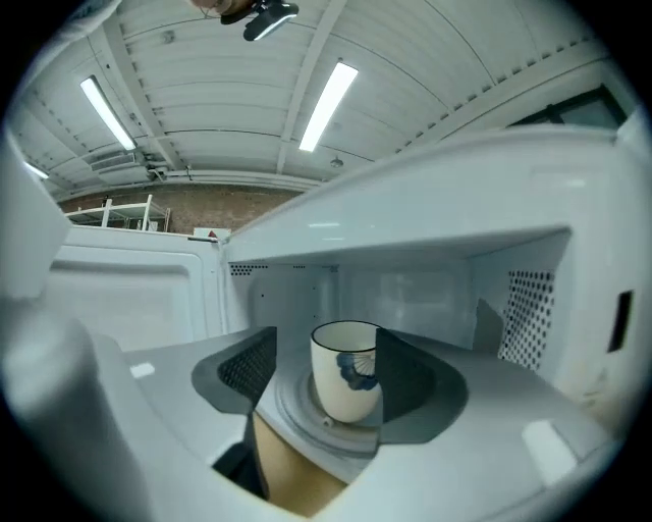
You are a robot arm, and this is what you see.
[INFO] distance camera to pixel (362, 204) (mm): 66
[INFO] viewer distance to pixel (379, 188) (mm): 60
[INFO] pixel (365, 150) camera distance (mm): 2310
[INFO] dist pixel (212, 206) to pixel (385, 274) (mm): 3188
